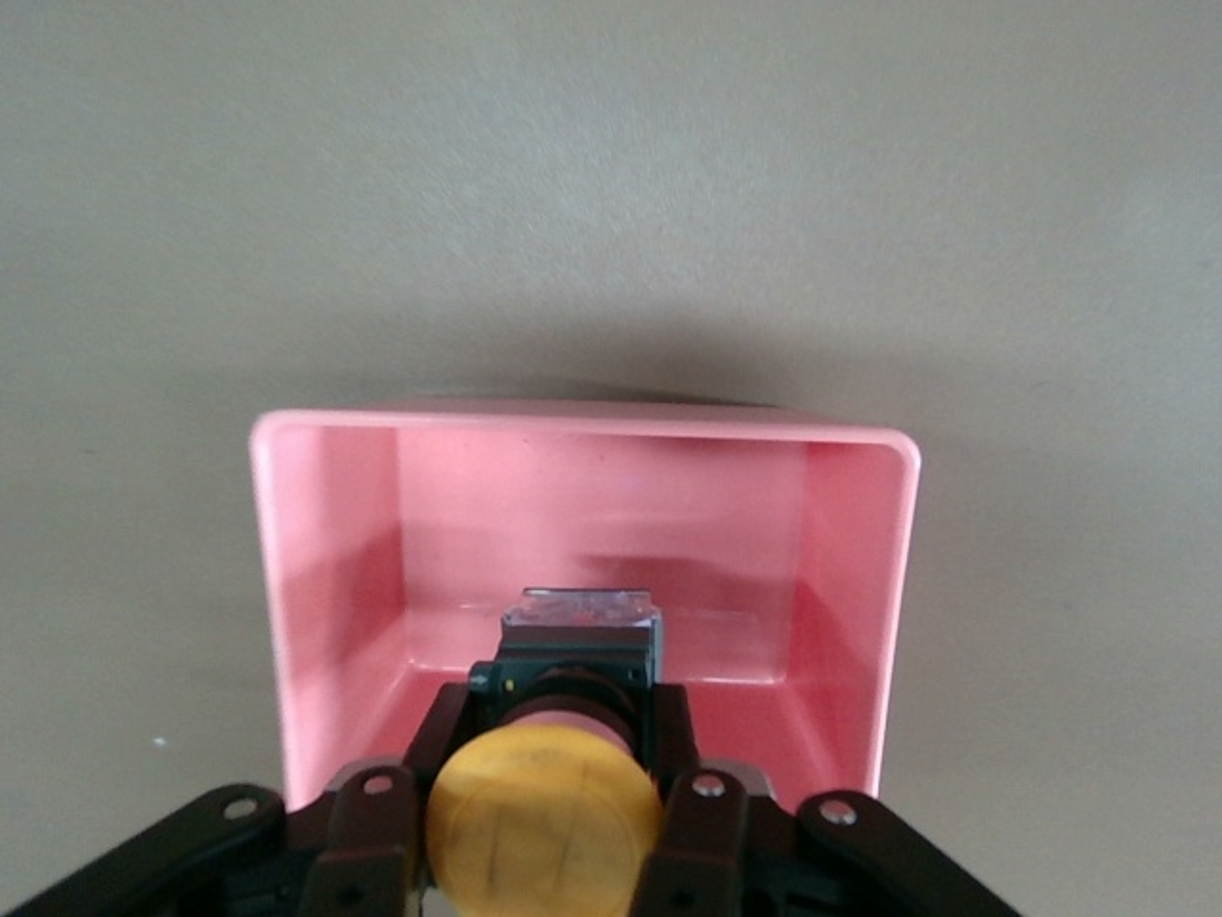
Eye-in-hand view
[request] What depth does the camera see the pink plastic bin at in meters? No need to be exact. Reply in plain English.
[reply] The range from the camera to the pink plastic bin is 0.23 metres.
